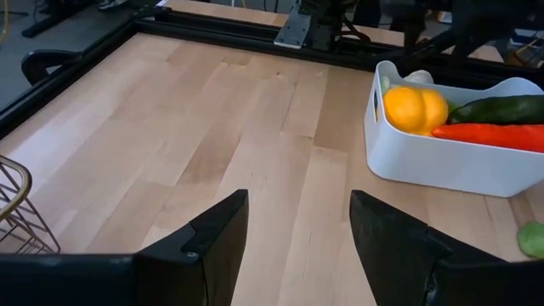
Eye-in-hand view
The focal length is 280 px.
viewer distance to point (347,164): 13 inches
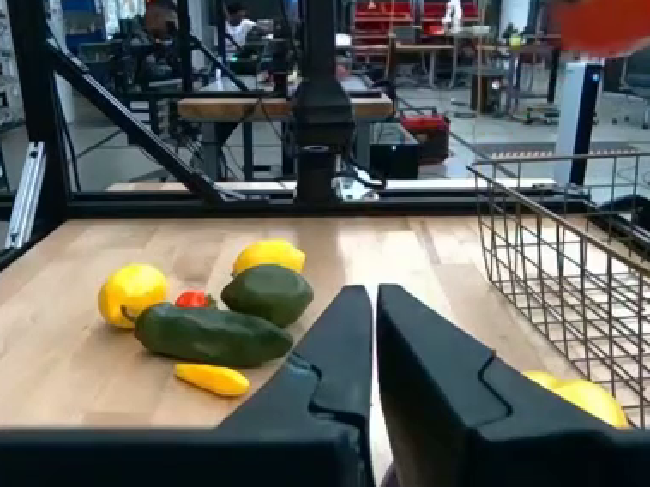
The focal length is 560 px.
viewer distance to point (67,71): 28 inches
